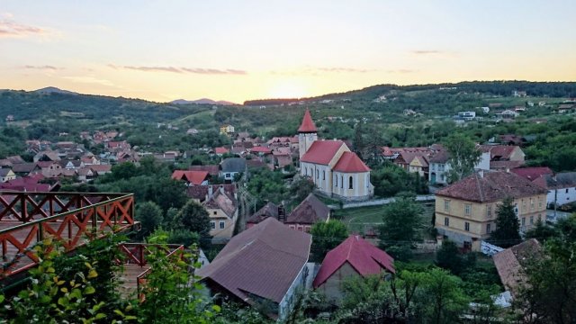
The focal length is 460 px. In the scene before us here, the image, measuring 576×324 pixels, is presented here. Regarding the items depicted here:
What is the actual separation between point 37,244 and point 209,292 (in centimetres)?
1332

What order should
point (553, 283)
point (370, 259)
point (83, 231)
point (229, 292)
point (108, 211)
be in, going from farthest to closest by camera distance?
point (370, 259)
point (229, 292)
point (553, 283)
point (108, 211)
point (83, 231)

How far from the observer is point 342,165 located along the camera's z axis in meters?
50.4

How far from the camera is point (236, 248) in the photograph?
23953mm

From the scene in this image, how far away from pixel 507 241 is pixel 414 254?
6.59 m

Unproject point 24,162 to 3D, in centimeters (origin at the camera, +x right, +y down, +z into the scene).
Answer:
(-4395, 8, 7694)

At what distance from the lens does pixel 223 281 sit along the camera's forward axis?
1753 centimetres

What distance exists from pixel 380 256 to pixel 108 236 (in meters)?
23.2

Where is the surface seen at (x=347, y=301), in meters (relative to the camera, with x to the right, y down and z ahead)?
(2.57, 5.97, 19.78)

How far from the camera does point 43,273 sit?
415 centimetres

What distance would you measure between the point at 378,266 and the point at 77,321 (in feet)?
73.6

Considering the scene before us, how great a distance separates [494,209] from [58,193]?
107 feet

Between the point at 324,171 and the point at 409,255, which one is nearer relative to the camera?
the point at 409,255

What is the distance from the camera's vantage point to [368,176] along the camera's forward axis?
49.5 meters

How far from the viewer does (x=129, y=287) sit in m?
7.78

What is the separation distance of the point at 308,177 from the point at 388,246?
19.5 meters

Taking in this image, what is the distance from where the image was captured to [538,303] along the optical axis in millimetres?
12789

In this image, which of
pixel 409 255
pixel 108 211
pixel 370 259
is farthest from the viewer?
pixel 409 255

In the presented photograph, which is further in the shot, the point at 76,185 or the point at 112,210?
the point at 76,185

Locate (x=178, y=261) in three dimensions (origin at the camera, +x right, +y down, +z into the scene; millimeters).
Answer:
(-1362, 1238, 5738)

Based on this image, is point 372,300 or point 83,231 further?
point 372,300

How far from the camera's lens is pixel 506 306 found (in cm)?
1989

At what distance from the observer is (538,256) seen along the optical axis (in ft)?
65.2
